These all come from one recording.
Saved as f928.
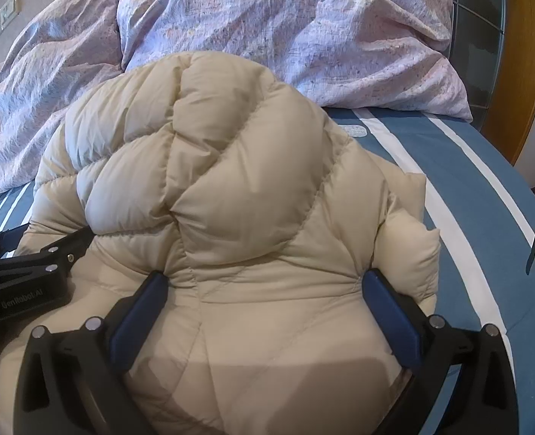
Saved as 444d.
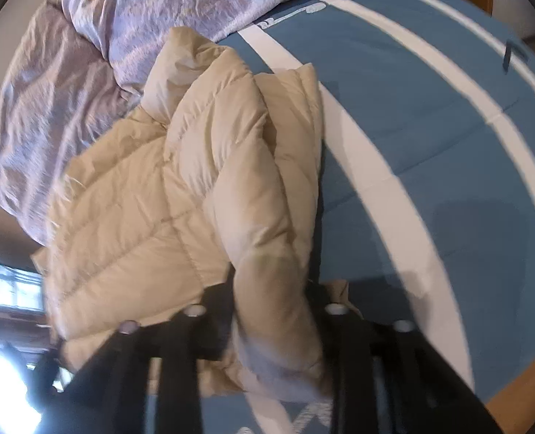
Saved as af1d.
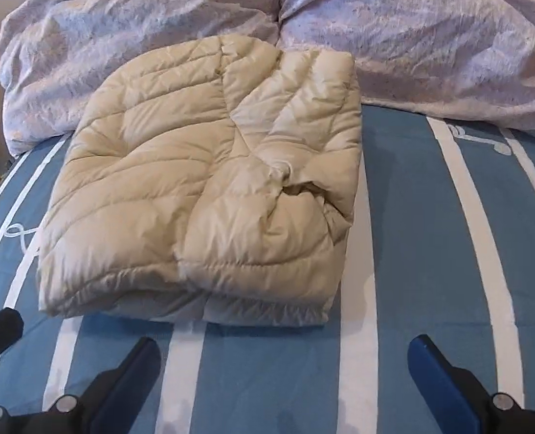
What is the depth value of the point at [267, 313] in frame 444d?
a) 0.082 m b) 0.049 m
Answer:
a)
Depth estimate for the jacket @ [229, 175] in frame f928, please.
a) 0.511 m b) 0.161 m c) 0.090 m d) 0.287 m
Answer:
c)
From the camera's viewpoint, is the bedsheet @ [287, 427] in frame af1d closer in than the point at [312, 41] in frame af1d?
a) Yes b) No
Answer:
a)
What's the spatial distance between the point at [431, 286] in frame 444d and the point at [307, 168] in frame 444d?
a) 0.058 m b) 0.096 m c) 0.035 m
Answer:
b)
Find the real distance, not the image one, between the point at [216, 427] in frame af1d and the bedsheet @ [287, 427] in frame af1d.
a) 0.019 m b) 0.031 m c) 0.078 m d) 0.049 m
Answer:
d)
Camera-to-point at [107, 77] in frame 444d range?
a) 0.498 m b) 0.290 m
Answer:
b)
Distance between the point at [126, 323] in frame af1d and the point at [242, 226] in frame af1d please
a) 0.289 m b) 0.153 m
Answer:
b)
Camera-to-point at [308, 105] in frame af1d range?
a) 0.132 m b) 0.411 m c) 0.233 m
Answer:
c)
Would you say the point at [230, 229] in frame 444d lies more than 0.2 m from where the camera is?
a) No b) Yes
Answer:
a)
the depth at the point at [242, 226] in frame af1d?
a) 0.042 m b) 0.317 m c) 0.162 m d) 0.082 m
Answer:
c)
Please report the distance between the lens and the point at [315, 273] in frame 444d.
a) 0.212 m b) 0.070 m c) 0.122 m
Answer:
c)
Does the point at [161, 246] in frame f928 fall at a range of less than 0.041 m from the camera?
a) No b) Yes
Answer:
a)
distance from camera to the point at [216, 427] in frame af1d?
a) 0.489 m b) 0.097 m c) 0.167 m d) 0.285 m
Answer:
c)
